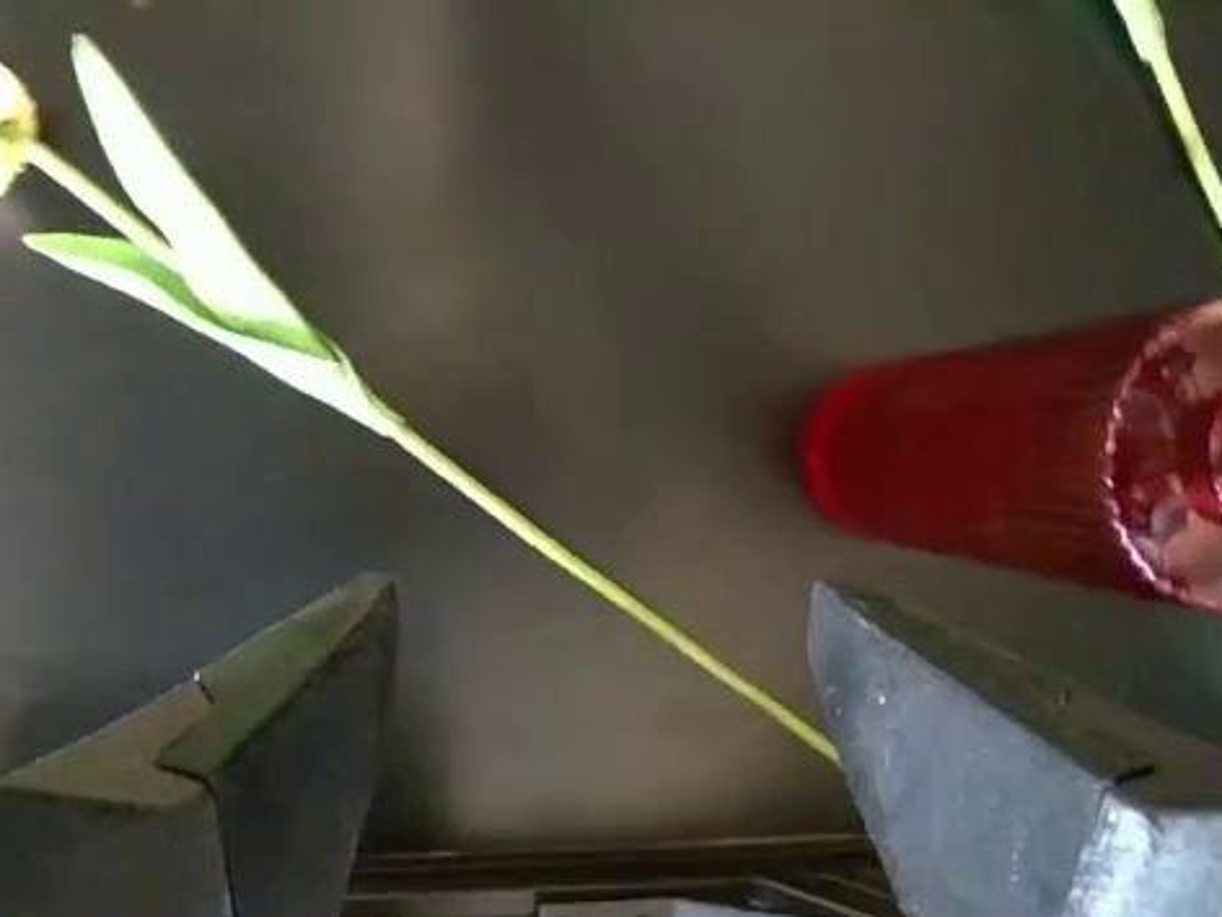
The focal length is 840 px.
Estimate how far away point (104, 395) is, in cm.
22.2
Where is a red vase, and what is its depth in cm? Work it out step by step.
Location: (1088, 454)
Endpoints: (1082, 330), (1082, 581)
Size in pixels = 581 − 330 = 251 px
Real size ≈ 4.5 cm
Distance from the camera = focal length × real size ÷ size in pixels = 840 × 4.5 ÷ 251 = 15.1 cm
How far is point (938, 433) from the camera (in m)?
0.18
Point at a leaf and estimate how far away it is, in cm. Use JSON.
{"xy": [218, 270], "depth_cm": 20.8}
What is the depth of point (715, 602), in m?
0.24
